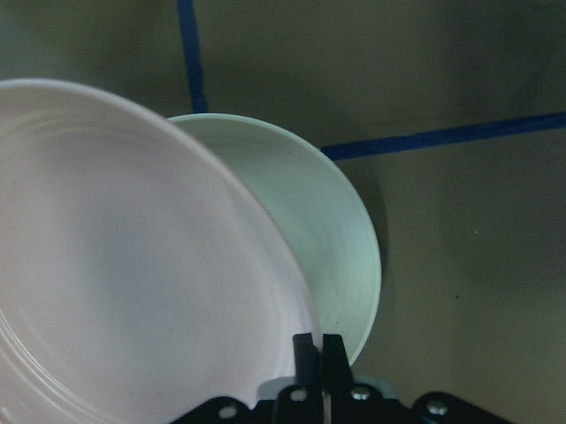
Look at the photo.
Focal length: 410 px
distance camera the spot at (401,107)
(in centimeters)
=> Close to 25.3 cm.
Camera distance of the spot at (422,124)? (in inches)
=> 10.1 in from the camera.
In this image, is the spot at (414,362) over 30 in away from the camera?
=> no
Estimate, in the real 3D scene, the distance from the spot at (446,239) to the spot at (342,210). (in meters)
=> The distance is about 0.078 m.
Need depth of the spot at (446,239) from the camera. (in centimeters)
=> Depth: 27.0 cm.
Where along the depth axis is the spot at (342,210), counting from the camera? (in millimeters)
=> Somewhere near 246 mm.
